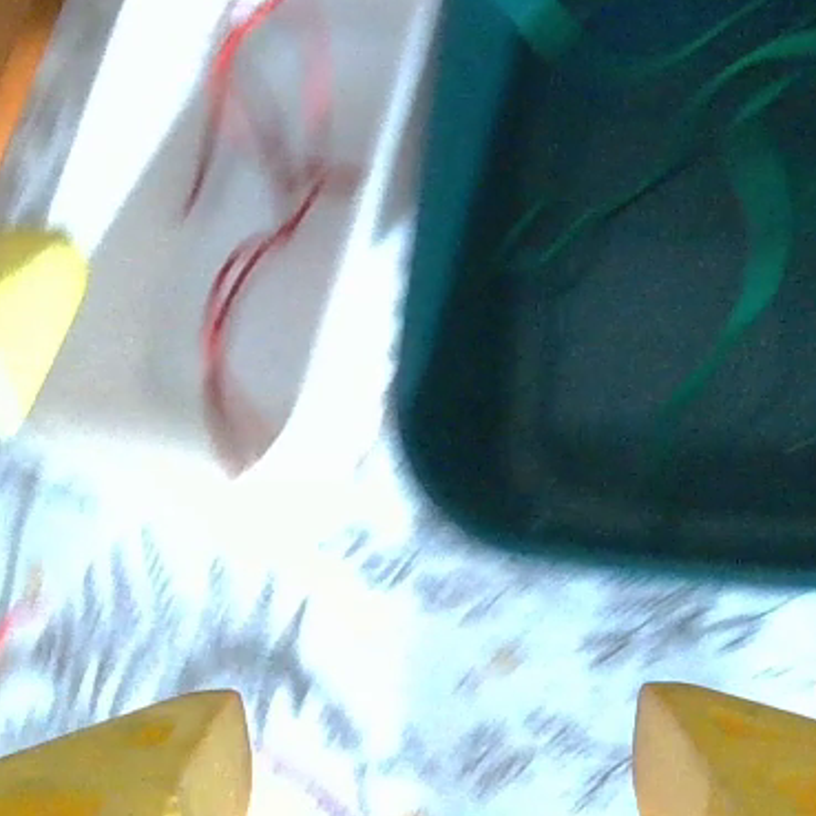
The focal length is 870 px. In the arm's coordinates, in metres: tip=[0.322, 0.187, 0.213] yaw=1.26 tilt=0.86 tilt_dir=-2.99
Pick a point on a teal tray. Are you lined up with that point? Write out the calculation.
Teal tray: at (580, 416)
Spot straight below the gripper: (735, 688)
Error right in the image ≈ -0.040 m
Error up in the image ≈ 0.090 m
Image right, in the arm's axes = (cos(yaw), sin(yaw)) = (cos(1.26), sin(1.26)) = (0.306, 0.952)
Image up, in the arm's axes = (-sin(yaw), cos(yaw)) = (-0.952, 0.306)
Move = error right × image right + error up × image up = -0.040 × (0.306, 0.952) + 0.090 × (-0.952, 0.306) = (-0.098, -0.011) m
Target = tip + move = (0.322, 0.187) + (-0.098, -0.011) = (0.224, 0.176) m
Length of the move = √((-0.098)² + (-0.011)²) = 0.099 m
Lined up (within 0.02 m)? 0.099 ≥ 0.02, so no
